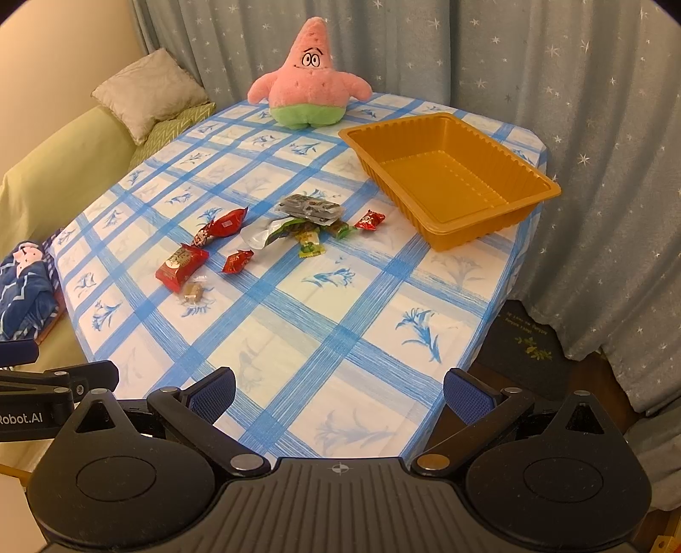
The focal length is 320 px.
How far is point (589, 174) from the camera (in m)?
0.598
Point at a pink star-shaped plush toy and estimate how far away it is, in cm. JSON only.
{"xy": [308, 78], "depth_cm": 50.3}
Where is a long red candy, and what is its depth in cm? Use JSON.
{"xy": [225, 224], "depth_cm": 40.7}
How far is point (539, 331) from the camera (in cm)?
105.9
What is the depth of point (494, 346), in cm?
106.5
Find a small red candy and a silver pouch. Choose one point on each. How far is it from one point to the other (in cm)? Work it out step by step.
Small red candy: at (238, 260), depth ~ 36.6 cm
Silver pouch: at (259, 234), depth ~ 37.6 cm
Gap in the image plane ~ 4.1 cm
Depth gap = 37.6 - 36.6 = 1.0 cm
Total distance = sqrt(gap in the image plane**2 + depth gap**2) = sqrt(4.1**2 + 1.0**2) = 4.2 cm
